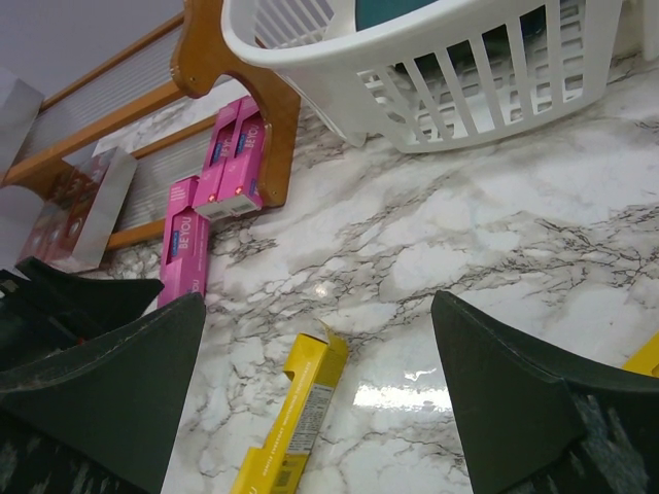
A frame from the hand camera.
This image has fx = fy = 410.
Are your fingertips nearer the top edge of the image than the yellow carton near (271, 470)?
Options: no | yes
yes
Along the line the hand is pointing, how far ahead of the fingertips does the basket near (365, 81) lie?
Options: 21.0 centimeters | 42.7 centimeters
21.0 centimeters
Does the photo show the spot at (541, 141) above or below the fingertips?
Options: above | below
above
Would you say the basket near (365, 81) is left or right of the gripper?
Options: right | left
right
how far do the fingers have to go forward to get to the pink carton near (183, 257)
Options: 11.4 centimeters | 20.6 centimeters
20.6 centimeters
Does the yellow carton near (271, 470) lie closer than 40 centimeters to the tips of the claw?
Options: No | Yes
Yes
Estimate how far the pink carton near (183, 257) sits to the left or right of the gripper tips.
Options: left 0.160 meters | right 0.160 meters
left 0.160 meters
